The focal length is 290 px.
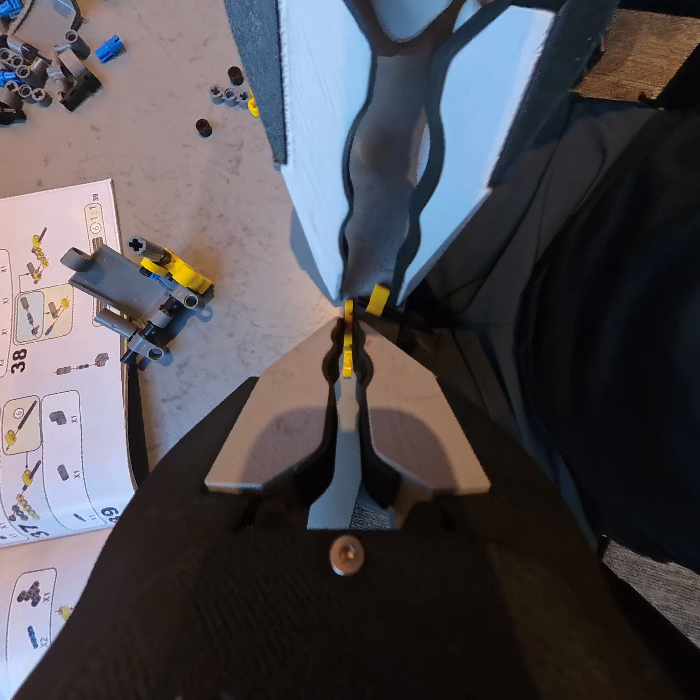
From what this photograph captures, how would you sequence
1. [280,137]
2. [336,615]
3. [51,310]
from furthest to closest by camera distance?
[51,310] → [280,137] → [336,615]

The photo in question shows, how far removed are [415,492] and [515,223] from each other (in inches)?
10.61

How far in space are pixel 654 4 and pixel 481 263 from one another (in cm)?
21.3

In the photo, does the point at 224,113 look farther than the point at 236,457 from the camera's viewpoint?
Yes

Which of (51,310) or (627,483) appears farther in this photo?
(627,483)

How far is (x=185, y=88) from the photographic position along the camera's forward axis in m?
0.165

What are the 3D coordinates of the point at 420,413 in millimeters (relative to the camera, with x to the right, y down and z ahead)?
(20, 18, 83)

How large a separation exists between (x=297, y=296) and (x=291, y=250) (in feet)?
0.084

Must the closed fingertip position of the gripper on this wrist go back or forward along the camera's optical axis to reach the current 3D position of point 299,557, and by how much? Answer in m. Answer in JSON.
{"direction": "back", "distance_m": 0.103}

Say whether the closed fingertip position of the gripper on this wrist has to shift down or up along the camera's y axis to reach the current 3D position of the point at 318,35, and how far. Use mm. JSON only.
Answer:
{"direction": "up", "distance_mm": 66}

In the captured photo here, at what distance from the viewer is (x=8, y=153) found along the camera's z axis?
164 mm

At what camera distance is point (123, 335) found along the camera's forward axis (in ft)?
0.477

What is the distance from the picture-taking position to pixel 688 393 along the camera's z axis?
0.142 metres

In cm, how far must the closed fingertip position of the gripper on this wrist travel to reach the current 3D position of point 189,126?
14.1

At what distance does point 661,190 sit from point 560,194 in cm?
8.1

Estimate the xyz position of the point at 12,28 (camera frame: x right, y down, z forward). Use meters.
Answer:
(-0.185, -0.176, 0.161)

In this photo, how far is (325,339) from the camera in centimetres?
11.4

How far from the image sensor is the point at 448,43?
3.20 inches

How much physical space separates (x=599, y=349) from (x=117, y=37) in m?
0.333

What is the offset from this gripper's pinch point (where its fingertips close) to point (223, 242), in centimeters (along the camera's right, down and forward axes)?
(-6.8, -4.3, 0.7)

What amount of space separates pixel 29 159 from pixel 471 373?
33.7cm

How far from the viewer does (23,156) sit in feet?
0.536

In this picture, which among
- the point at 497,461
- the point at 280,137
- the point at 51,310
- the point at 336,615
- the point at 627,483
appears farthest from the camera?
the point at 627,483

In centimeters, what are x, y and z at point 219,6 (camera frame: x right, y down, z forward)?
(-7.4, -19.6, 16.8)

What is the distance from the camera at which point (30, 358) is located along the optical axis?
5.84 inches

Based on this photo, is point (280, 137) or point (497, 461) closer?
point (497, 461)

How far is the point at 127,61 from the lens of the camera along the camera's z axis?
166 millimetres
